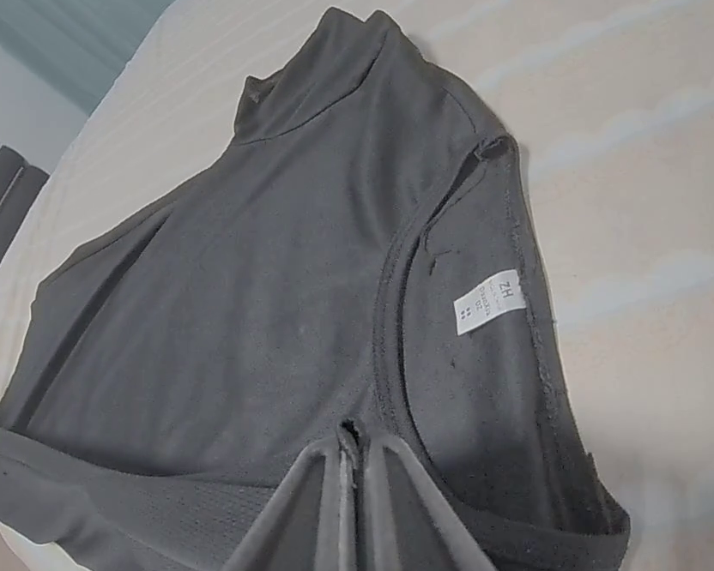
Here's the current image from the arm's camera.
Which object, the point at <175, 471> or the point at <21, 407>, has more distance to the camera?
point at <21, 407>
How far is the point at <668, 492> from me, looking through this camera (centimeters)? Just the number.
12.3
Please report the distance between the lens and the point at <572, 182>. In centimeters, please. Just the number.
18.8
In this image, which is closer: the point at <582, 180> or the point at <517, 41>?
point at <582, 180>
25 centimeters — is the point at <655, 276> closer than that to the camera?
yes
